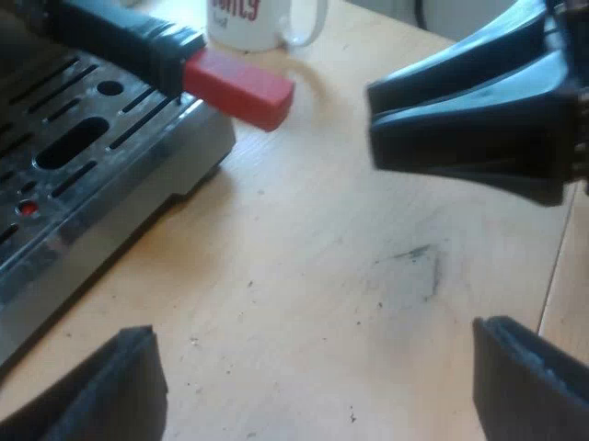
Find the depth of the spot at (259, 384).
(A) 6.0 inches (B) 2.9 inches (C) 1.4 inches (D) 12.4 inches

(D)

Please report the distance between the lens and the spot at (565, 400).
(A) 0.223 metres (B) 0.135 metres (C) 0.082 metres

(C)

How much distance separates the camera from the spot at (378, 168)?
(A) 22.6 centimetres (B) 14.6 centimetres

(A)

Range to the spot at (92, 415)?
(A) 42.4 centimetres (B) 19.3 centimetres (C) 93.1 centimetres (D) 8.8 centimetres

(D)

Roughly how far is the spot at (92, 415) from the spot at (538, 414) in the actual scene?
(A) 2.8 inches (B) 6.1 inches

(A)

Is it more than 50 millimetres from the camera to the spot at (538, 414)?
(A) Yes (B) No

(A)

